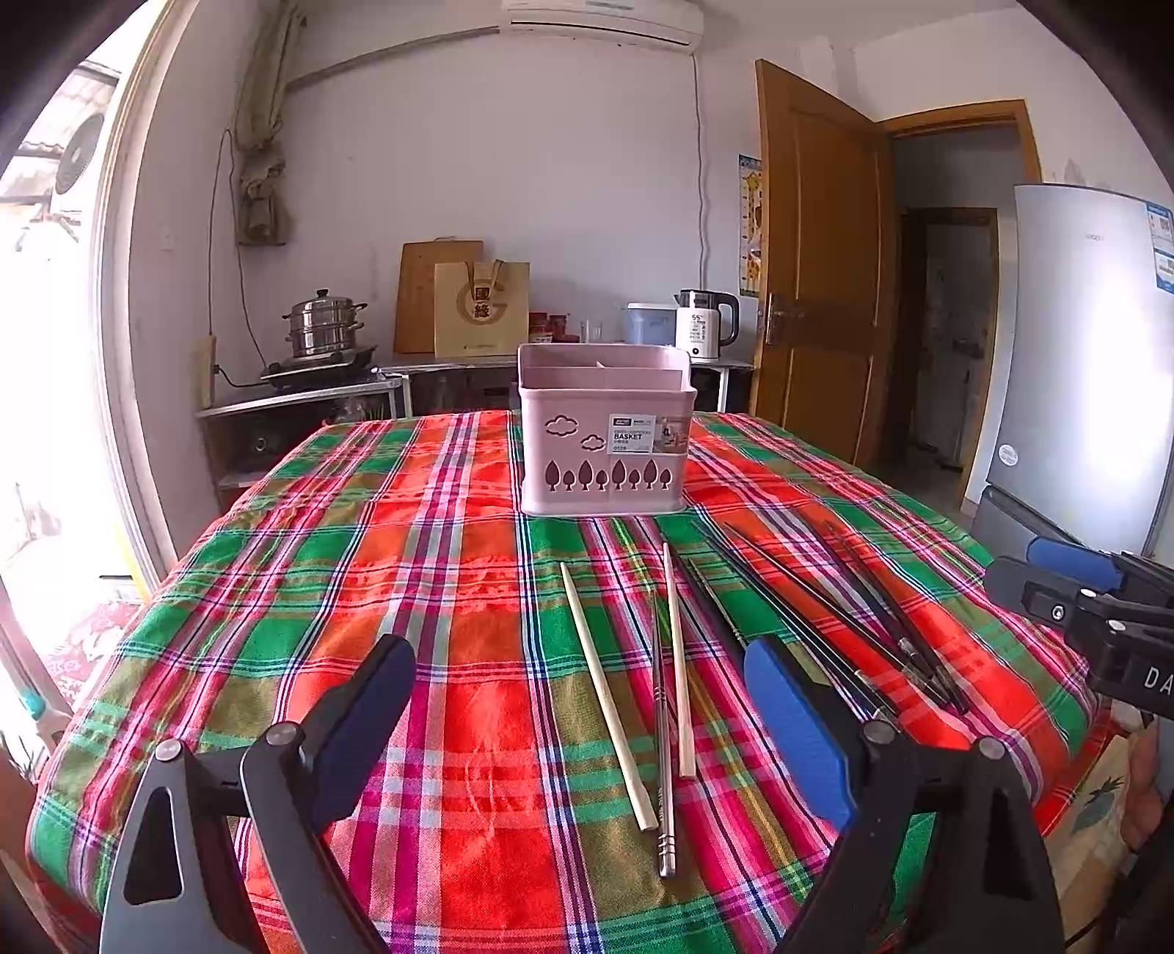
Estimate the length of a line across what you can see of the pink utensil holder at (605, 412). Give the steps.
Real size: about 13.8 cm
Edge pixels: (522, 430), (688, 430)
Size in the image = 688 - 522 = 166 px
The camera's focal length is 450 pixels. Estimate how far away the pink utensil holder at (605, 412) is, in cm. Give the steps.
Distance from the camera = focal length * real size / size in the image = 450 * 13.8 / 166 = 37.4 cm
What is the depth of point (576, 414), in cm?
35.3
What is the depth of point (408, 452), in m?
0.53
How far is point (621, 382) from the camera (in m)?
0.39
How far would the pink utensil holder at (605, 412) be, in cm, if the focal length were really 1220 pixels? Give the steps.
Distance from the camera = focal length * real size / size in the image = 1220 * 13.8 / 166 = 101.4 cm
